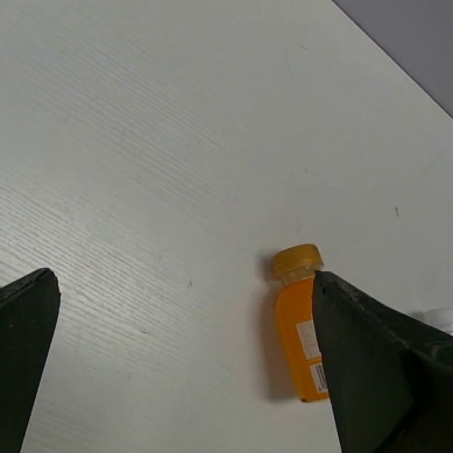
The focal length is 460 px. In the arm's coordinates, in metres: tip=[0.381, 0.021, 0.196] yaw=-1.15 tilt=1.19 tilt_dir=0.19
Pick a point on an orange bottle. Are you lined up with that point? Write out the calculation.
Orange bottle: pixel (295, 266)
Spot straight below the gripper: (55, 312)
Offset right in the image ≈ 0.175 m
Offset up in the image ≈ 0.041 m
Image right, in the arm's axes = (cos(yaw), sin(yaw)) = (cos(-1.15), sin(-1.15)) = (0.408, -0.913)
Image up, in the arm's axes = (-sin(yaw), cos(yaw)) = (0.913, 0.408)
Move = offset right * image right + offset up * image up = 0.175 * (0.408, -0.913) + 0.041 * (0.913, 0.408) = (0.109, -0.143) m
Target = tip + move = (0.381, 0.021) + (0.109, -0.143) = (0.490, -0.122) m
Distance to move = sqrt(0.109^2 + (-0.143)^2) = 0.180 m
Lined up (within 0.02 m)? 0.180 >= 0.02, so no
